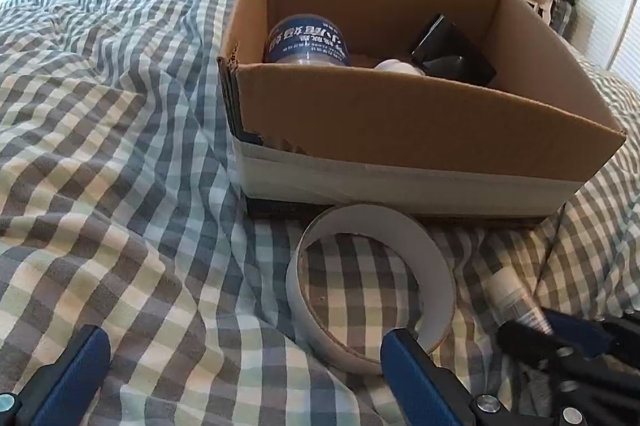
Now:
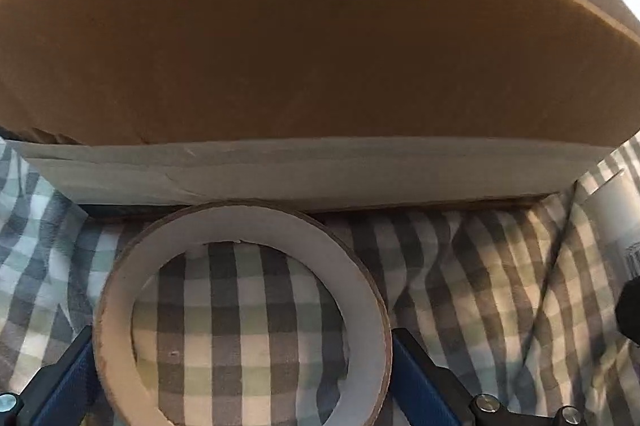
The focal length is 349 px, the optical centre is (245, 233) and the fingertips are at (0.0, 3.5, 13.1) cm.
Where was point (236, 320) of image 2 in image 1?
[359, 279]
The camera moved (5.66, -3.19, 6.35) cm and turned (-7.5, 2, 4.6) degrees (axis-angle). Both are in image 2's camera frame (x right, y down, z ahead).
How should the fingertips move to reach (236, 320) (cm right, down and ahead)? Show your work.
Same point in image 1: (359, 279)
Lens distortion: too large to triangulate
Depth ≈ 11.3 cm
Right of the camera = (x - centre x) × depth / focal length = (236 - 245) × 11.3 / 349 = -0.3 cm
Down from the camera = (y - centre y) × depth / focal length = (320 - 233) × 11.3 / 349 = 2.8 cm
From the fingertips = (right, down, depth) - fingertips = (-0.3, 2.8, 11.3) - (0.0, 3.5, 13.1) = (-0.3, -0.7, -1.8) cm
Between the fingers? maybe
